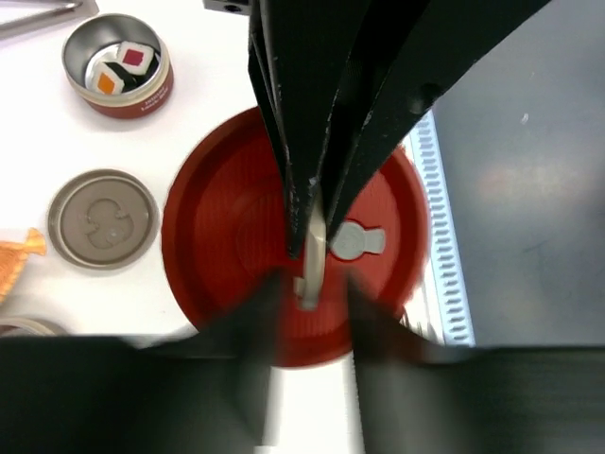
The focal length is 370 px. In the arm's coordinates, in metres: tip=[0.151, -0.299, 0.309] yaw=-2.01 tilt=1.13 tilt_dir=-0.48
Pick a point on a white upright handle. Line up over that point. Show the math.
White upright handle: pixel (311, 270)
Spot straight below the gripper: (309, 275)
Offset right in the image ≈ 0.001 m
Offset up in the image ≈ 0.000 m
Image right, in the arm's axes = (cos(yaw), sin(yaw)) = (cos(-2.01), sin(-2.01)) = (-0.425, -0.905)
Image up, in the arm's axes = (-sin(yaw), cos(yaw)) = (0.905, -0.425)
Move = offset right × image right + offset up × image up = 0.001 × (-0.425, -0.905) + 0.000 × (0.905, -0.425) = (0.000, -0.001) m
Goal = tip + move = (0.151, -0.299) + (0.000, -0.001) = (0.151, -0.300) m
Length of the move = √(0.000² + (-0.001)²) = 0.001 m
Lined up already (within 0.02 m)? 0.001 < 0.02, so yes
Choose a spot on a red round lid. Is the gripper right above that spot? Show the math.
Red round lid: pixel (217, 246)
Spot straight below the gripper: (309, 275)
Offset right in the image ≈ -0.041 m
Offset up in the image ≈ 0.017 m
Image right, in the arm's axes = (cos(yaw), sin(yaw)) = (cos(-2.01), sin(-2.01)) = (-0.425, -0.905)
Image up, in the arm's axes = (-sin(yaw), cos(yaw)) = (0.905, -0.425)
Move = offset right × image right + offset up × image up = -0.041 × (-0.425, -0.905) + 0.017 × (0.905, -0.425) = (0.033, 0.030) m
Goal = tip + move = (0.151, -0.299) + (0.033, 0.030) = (0.184, -0.269) m
Length of the move = √(0.033² + 0.030²) = 0.045 m
Lined up (within 0.02 m)? 0.045 ≥ 0.02, so no
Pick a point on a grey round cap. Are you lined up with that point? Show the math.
Grey round cap: pixel (104, 218)
Spot straight below the gripper: (309, 275)
Offset right in the image ≈ -0.215 m
Offset up in the image ≈ 0.098 m
Image right, in the arm's axes = (cos(yaw), sin(yaw)) = (cos(-2.01), sin(-2.01)) = (-0.425, -0.905)
Image up, in the arm's axes = (-sin(yaw), cos(yaw)) = (0.905, -0.425)
Move = offset right × image right + offset up × image up = -0.215 × (-0.425, -0.905) + 0.098 × (0.905, -0.425) = (0.180, 0.153) m
Goal = tip + move = (0.151, -0.299) + (0.180, 0.153) = (0.331, -0.146) m
Length of the move = √(0.180² + 0.153²) = 0.236 m
Lined up (within 0.02 m)? 0.236 ≥ 0.02, so no
